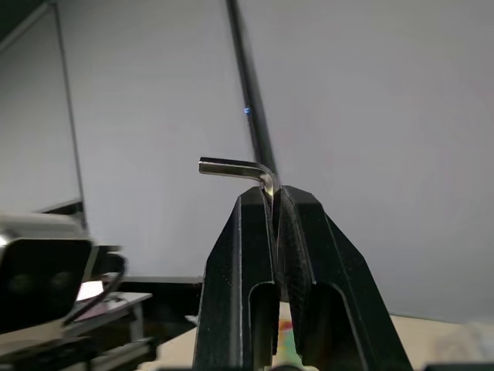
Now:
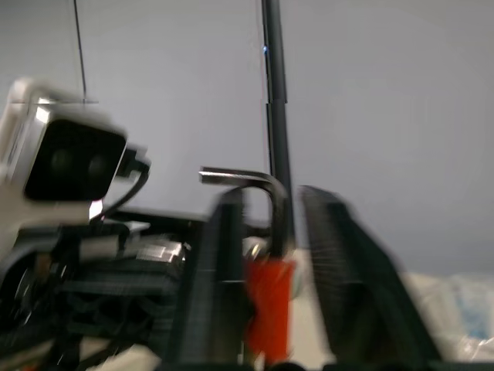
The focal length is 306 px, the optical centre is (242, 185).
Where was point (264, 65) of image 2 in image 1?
[248, 126]
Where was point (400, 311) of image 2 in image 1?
on the gripper
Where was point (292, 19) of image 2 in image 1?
[268, 82]
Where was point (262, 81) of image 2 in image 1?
[247, 141]
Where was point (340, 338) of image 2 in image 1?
on the gripper
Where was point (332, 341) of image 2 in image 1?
on the gripper
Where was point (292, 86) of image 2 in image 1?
[277, 143]
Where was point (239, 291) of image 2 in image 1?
on the gripper
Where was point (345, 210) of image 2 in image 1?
on the gripper
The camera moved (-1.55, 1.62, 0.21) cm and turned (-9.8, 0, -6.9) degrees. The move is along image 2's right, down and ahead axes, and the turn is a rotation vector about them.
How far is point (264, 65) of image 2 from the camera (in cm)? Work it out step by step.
Match in image 1: (248, 126)
Lens distortion: small
With the camera's turn undone = (248, 126) rotated by (9.8, 0, 6.9) degrees = (259, 71)
Shift in y = 71 - 65 = 6 px, too small to triangulate
Depth by eye: about 86.2 cm
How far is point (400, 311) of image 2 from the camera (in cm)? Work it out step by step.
Match in image 1: it moves with the camera, so can't triangulate
Depth by eye: about 6.0 cm
